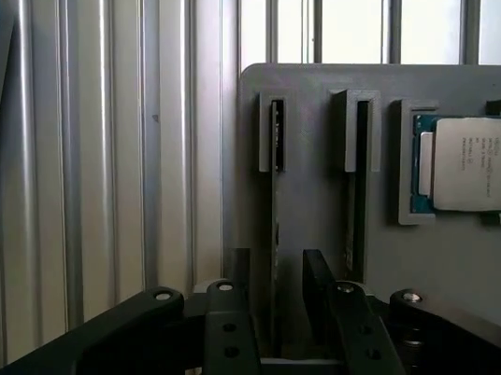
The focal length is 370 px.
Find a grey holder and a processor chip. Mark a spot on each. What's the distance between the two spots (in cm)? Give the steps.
Grey holder: at (313, 114), depth ≈ 17.9 cm
Processor chip: at (472, 162), depth ≈ 16.5 cm
Gap across the image ≈ 7.3 cm
Depth gap = 17.9 - 16.5 = 1.4 cm
Straight-line distance = √(gap across the image² + depth gap²) = √(7.3² + 1.4²) = 7.4 cm
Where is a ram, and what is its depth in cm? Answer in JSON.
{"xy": [275, 200], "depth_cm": 16.1}
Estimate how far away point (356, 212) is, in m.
0.163
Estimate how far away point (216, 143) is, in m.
0.187
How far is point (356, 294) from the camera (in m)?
0.104
